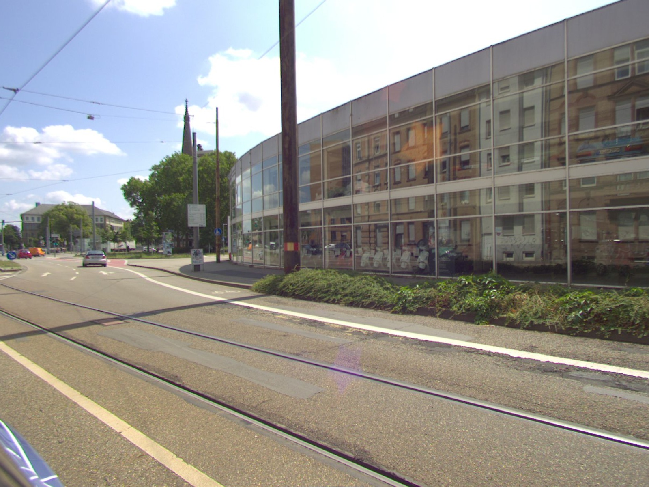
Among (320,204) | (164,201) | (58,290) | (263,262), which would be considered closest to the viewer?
(58,290)

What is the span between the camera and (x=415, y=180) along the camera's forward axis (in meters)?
15.0

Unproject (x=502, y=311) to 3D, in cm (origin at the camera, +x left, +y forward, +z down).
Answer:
(-324, 725, 119)

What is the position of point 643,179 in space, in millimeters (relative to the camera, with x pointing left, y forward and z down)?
(-8330, 10301, -1606)

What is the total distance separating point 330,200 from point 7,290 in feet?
44.1

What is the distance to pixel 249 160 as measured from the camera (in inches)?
989

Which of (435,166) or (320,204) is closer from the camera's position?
(435,166)

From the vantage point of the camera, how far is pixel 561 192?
38.4 ft

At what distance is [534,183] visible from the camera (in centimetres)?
1124

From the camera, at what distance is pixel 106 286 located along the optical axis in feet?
52.9

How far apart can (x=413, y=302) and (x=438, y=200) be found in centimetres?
628

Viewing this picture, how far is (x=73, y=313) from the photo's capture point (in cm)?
918

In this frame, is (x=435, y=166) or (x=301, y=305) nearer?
(x=301, y=305)

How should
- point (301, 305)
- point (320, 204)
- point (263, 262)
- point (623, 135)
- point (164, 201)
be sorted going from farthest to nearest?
point (164, 201) → point (263, 262) → point (320, 204) → point (623, 135) → point (301, 305)

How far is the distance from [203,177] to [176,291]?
62.1m

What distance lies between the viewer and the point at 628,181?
10.5 meters

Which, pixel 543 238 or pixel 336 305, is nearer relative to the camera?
pixel 336 305

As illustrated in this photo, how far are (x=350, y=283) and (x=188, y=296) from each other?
5320 millimetres

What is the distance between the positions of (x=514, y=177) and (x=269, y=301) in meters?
7.79

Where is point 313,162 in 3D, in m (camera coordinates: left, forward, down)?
(0.59, 23.09, -4.50)

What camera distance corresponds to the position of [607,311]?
608cm

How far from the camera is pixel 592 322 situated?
620 cm

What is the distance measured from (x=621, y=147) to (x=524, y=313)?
6594 millimetres
